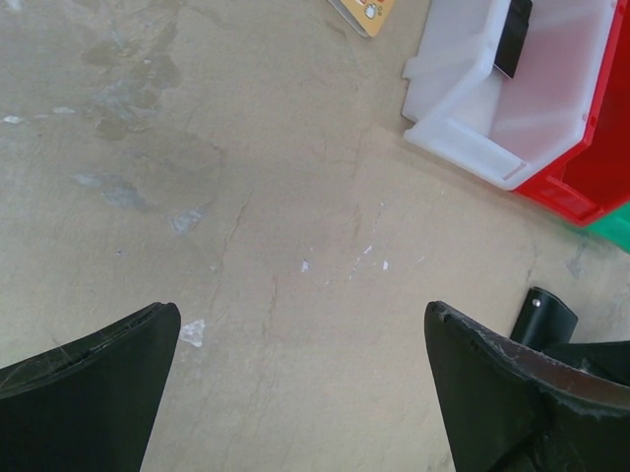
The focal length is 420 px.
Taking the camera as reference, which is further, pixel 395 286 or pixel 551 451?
pixel 395 286

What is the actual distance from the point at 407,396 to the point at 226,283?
7.63 inches

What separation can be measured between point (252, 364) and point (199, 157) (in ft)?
0.454

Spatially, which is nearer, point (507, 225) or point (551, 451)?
point (551, 451)

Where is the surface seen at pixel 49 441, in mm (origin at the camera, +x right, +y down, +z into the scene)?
(-49, 38, 77)

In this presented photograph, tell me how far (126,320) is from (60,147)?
14.3 centimetres

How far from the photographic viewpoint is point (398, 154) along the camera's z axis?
0.325 metres

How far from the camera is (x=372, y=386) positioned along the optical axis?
0.337m

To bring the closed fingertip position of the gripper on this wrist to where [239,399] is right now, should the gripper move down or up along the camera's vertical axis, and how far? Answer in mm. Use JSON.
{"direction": "down", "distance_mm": 83}

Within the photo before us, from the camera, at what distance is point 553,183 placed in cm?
34.7

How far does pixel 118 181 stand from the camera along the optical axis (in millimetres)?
232

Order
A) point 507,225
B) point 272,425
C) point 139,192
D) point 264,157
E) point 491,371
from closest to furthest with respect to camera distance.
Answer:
1. point 491,371
2. point 139,192
3. point 264,157
4. point 272,425
5. point 507,225

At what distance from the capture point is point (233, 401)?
27.9cm

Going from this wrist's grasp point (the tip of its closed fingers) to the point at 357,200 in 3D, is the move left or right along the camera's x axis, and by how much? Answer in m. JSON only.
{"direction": "right", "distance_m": 0.037}

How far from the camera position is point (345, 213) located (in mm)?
306

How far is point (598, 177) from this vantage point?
15.84 inches

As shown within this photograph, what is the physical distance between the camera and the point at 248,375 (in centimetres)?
28.2

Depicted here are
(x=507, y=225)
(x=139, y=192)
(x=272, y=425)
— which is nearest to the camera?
(x=139, y=192)

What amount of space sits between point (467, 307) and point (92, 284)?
0.304 meters

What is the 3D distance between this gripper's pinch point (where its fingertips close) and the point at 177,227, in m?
0.130

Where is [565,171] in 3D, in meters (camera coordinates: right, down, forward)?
(0.258, -0.066, 0.430)

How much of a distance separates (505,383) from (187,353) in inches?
8.50

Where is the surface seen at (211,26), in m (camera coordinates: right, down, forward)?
(-0.061, -0.122, 0.247)

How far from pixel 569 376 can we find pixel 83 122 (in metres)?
0.237

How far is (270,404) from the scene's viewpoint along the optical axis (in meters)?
0.293

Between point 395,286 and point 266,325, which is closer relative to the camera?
point 266,325

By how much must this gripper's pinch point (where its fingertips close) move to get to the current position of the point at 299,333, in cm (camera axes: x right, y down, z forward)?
(-0.5, 4.3, 15.0)
